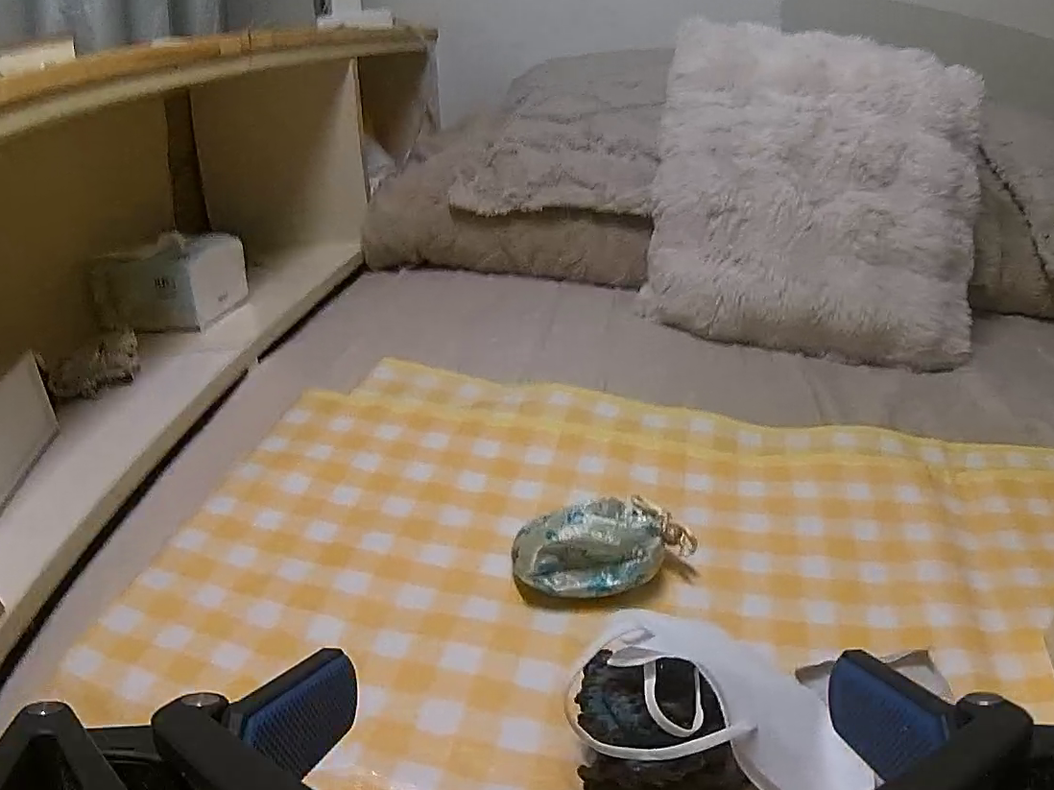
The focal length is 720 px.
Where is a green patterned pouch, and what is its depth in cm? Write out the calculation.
Pixel: (584, 550)
Endpoints: (514, 578), (675, 521)
Span in pixels = √((675 − 514)² + (578 − 521)²) = 171 px
Real span ≈ 10.2 cm
Depth = focal length × real span / span in pixels = 720 × 10.2 / 171 = 42.9 cm
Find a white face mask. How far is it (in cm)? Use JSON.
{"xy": [747, 691], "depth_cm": 28.4}
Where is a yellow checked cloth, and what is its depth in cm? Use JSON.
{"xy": [422, 516], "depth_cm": 45.3}
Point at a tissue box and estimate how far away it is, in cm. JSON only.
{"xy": [180, 282], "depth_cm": 59.8}
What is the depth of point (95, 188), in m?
0.60
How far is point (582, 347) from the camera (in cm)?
68.7
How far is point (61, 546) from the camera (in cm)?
36.0
